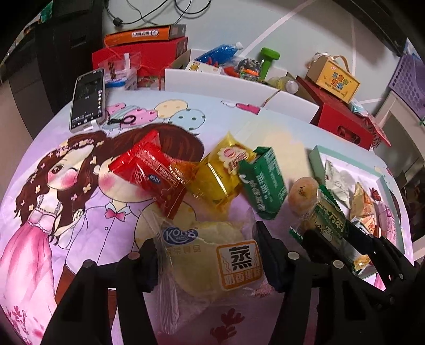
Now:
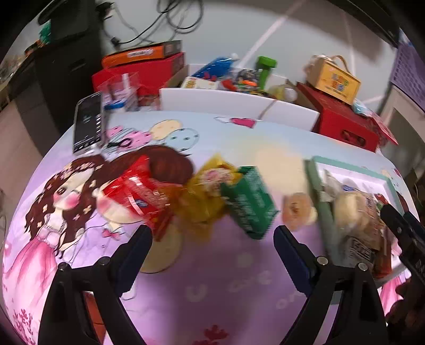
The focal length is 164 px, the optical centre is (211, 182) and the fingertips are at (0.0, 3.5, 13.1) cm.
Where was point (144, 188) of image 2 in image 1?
[157, 163]
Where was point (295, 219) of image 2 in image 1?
[303, 202]
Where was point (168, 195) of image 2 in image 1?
[182, 171]
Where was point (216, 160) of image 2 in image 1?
[229, 140]
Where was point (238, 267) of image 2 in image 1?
[254, 247]
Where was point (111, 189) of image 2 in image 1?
[117, 165]
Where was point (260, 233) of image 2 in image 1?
[273, 213]
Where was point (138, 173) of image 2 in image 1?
[149, 149]
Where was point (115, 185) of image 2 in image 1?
[123, 161]
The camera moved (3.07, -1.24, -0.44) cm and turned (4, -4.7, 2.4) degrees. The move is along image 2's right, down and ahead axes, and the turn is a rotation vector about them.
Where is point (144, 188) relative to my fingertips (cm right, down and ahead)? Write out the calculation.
In image 1: (157, 163)
Lens distortion: too large to triangulate
Depth ≈ 16.1 cm
Right of the camera ≈ -7.0 cm
Down from the camera ≈ 0.6 cm
From the fingertips = (right, down, depth) − fingertips = (-7.0, 0.6, 16.1) − (0.0, 3.5, 13.1) = (-7.0, -2.9, 3.0) cm
Between the fingers? no
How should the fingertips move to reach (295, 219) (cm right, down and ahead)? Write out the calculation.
In image 1: (303, 202)
Lens distortion: too large to triangulate
Depth ≈ 17.7 cm
Right of the camera ≈ 10.1 cm
Down from the camera ≈ 4.5 cm
From the fingertips = (right, down, depth) − fingertips = (10.1, 4.5, 17.7) − (0.0, 3.5, 13.1) = (10.1, 1.0, 4.6) cm
Between the fingers? no
